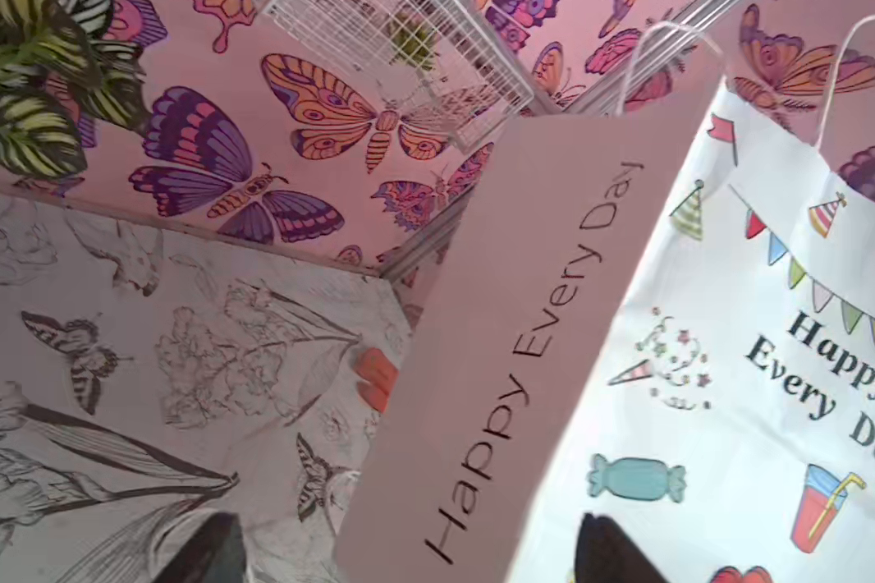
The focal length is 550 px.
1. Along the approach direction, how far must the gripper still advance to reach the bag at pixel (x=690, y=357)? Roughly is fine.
9 cm forward.
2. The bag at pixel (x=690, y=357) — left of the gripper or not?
no
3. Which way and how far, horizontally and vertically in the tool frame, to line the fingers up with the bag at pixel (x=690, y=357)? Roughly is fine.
9 cm right, 3 cm down.
